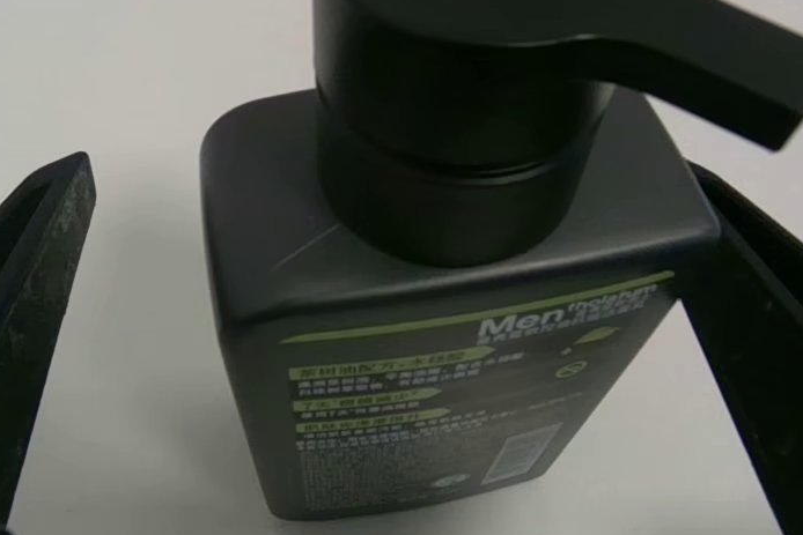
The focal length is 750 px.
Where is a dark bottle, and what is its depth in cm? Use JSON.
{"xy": [461, 224], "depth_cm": 8.1}
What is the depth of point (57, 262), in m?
0.10
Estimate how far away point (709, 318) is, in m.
0.10
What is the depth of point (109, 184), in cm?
23.1
